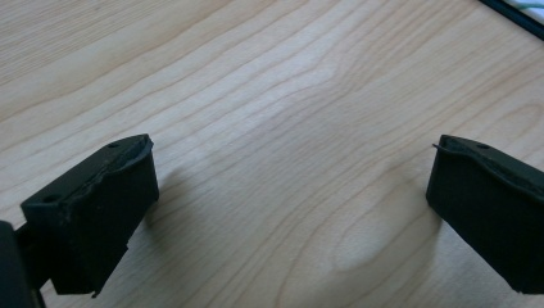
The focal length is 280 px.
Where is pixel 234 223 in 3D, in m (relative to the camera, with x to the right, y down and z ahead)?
(-0.013, 0.024, 0.094)

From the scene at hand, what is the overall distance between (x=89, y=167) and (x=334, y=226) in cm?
7.3

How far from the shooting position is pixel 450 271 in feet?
0.291

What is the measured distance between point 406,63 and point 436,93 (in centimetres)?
1.8

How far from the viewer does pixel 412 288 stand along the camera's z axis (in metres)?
0.087

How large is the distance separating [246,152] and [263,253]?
36 millimetres

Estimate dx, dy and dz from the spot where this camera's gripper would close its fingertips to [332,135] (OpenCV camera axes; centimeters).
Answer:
(1.3, -0.9, -0.5)

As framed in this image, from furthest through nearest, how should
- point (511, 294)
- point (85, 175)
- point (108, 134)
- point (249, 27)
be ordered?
point (249, 27) → point (108, 134) → point (511, 294) → point (85, 175)

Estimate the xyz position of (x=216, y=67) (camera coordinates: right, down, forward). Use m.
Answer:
(-0.024, -0.037, 0.118)

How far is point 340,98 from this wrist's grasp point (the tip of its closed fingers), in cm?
3.0

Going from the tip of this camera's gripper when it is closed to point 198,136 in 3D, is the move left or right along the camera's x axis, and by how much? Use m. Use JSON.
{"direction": "left", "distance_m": 0.038}

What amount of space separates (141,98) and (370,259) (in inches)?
4.11

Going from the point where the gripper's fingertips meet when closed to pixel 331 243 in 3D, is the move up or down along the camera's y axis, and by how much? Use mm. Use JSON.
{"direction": "down", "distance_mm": 27}

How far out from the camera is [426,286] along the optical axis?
8.7 centimetres

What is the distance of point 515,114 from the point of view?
0.110m

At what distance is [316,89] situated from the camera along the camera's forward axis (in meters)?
0.114

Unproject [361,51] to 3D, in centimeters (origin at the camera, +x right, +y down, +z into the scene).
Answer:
(3.9, -4.5, 12.1)

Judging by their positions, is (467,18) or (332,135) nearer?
(332,135)

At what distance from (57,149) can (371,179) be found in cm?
11.7

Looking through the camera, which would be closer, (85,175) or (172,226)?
(85,175)

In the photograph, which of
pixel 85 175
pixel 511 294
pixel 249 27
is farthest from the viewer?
pixel 249 27

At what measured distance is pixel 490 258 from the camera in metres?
0.067

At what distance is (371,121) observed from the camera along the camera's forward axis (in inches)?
4.28

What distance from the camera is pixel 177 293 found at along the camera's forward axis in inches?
3.39

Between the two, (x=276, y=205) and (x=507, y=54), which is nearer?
(x=276, y=205)

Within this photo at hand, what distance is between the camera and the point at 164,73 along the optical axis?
0.384 ft

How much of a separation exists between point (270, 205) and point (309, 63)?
0.208 feet
